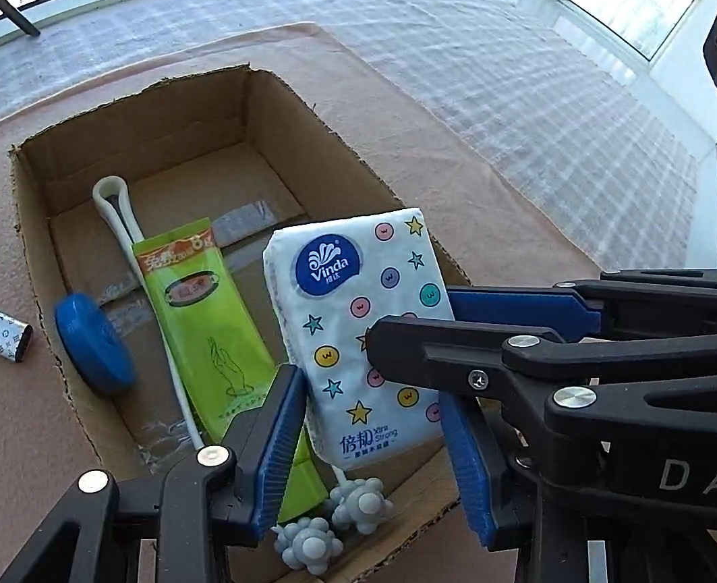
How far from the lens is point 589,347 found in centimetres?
7.3

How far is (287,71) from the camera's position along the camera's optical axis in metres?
0.353

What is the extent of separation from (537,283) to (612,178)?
26.9 cm

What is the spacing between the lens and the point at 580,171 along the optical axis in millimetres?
422

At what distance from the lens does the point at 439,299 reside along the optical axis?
0.442 feet

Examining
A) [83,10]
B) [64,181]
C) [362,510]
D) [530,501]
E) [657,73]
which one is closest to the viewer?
[530,501]

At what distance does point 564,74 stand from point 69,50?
2.449ft

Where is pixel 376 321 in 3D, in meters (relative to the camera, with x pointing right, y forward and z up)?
(0.005, 0.118, -0.009)

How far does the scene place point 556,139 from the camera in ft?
1.452

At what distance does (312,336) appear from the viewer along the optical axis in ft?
0.392

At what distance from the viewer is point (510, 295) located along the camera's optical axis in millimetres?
130

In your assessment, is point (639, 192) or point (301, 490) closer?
point (301, 490)

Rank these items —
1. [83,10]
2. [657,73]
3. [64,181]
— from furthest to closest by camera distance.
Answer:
[657,73] > [83,10] > [64,181]

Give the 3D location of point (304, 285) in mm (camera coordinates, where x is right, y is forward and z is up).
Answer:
(-16, 121, 2)

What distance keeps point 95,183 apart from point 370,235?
0.655 ft

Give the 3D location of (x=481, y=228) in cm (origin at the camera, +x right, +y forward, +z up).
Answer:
(9.6, 31.3, 4.9)

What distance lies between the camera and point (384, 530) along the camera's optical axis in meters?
0.151

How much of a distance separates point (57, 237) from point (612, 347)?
274 mm

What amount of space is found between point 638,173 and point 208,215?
1.875 ft

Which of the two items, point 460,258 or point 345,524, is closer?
point 345,524

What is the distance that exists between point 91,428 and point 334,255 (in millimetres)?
109

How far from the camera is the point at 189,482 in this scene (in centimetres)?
7.2

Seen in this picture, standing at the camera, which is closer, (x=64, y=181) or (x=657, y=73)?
(x=64, y=181)
